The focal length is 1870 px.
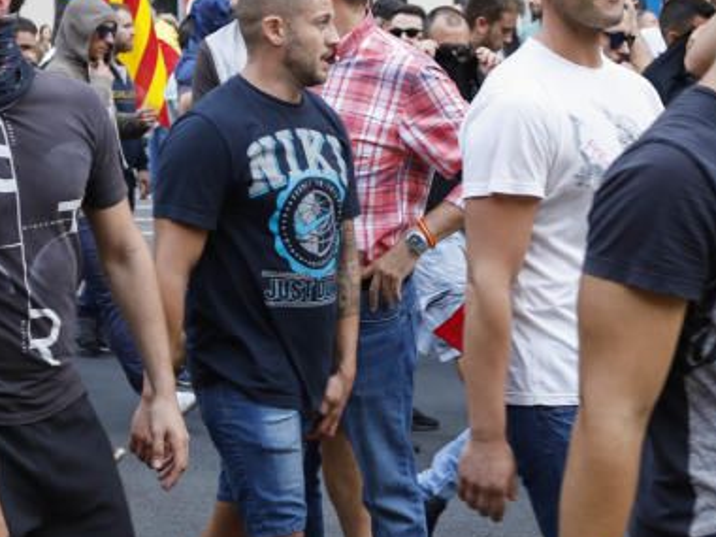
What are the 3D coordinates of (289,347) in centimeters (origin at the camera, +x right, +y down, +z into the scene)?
(-18, 21, 499)

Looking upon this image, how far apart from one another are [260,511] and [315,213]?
0.80 metres

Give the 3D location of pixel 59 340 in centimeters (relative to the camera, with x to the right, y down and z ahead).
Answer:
(-68, 16, 426)

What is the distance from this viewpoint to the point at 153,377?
14.3 feet

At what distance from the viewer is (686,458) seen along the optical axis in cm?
294

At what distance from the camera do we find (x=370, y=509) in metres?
5.42

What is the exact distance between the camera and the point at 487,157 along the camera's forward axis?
4412mm

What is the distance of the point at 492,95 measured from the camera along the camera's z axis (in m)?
4.46

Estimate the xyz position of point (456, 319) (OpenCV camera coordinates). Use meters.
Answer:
(0.38, 0.20, 7.30)

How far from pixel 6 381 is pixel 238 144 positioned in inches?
42.0

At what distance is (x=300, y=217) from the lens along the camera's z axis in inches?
196

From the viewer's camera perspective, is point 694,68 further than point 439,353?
No

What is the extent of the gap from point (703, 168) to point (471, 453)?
4.90 ft

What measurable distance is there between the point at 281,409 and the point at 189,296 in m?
0.41

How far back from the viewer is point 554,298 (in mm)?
4481

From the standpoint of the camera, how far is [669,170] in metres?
2.85

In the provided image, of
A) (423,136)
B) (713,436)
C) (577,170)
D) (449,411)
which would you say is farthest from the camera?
(449,411)

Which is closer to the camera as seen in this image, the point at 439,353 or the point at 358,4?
the point at 358,4

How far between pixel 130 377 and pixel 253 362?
3899 millimetres

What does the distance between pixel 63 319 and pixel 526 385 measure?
3.62ft

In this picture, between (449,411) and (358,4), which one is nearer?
(358,4)

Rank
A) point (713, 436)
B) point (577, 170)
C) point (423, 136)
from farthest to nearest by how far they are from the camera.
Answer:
point (423, 136) > point (577, 170) > point (713, 436)

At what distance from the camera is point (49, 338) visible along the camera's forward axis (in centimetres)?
423
